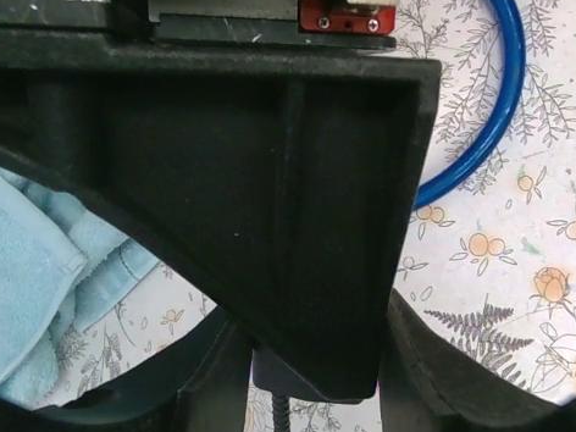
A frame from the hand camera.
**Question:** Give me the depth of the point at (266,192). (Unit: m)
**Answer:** approx. 0.096 m

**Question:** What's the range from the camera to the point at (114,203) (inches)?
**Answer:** approx. 3.6 in

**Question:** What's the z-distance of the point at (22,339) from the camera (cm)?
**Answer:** approx. 36.5 cm

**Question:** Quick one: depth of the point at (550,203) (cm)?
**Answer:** approx. 28.0 cm

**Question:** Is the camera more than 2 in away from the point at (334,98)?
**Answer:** yes

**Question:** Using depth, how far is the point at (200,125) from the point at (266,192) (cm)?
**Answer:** approx. 1.7 cm

